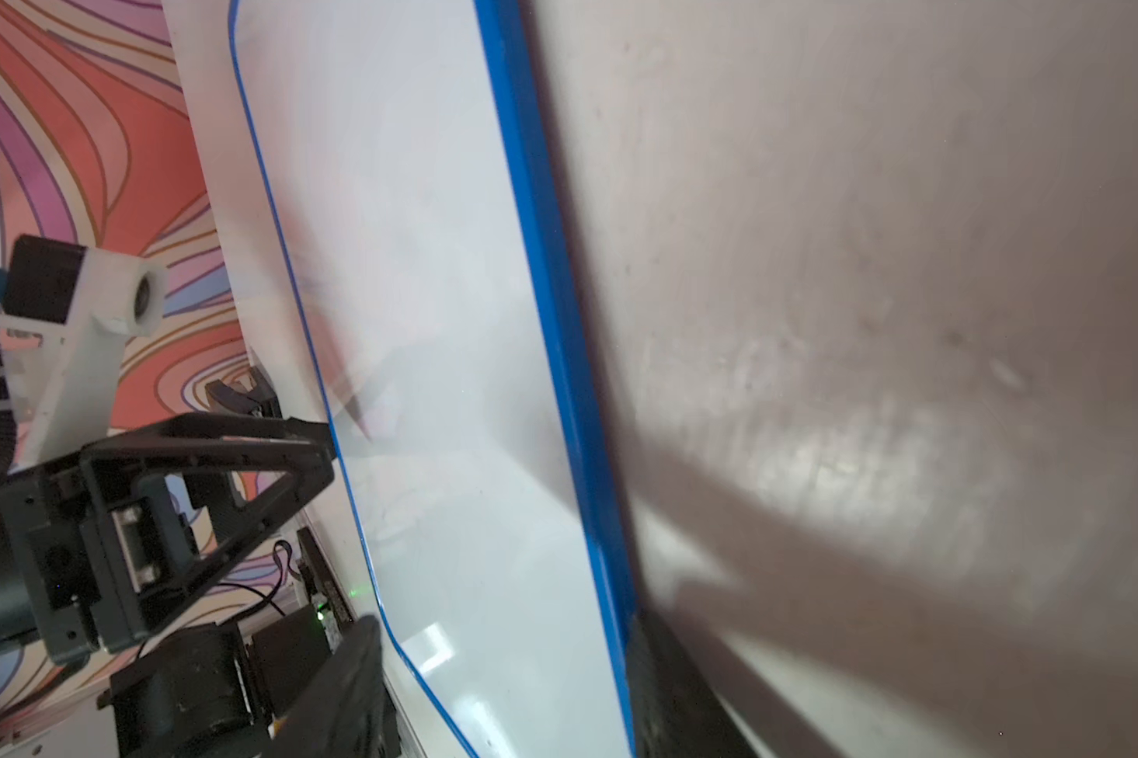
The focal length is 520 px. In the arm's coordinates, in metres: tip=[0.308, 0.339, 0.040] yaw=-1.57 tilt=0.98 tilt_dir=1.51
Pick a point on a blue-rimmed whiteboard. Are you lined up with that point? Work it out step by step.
Blue-rimmed whiteboard: pixel (377, 42)
Spot straight below the gripper: (613, 580)
Offset right in the image ≈ -0.075 m
Offset up in the image ≈ 0.096 m
Image right, in the arm's axes = (cos(yaw), sin(yaw)) = (cos(-1.57), sin(-1.57)) = (0.001, -1.000)
Image up, in the arm's axes = (-sin(yaw), cos(yaw)) = (1.000, 0.001)
Move = offset right * image right + offset up * image up = -0.075 * (0.001, -1.000) + 0.096 * (1.000, 0.001) = (0.096, 0.075) m
Goal = tip + move = (0.308, 0.339) + (0.096, 0.075) = (0.404, 0.414) m
Distance to move = sqrt(0.096^2 + 0.075^2) = 0.122 m
Lined up (within 0.02 m)? 0.122 >= 0.02, so no
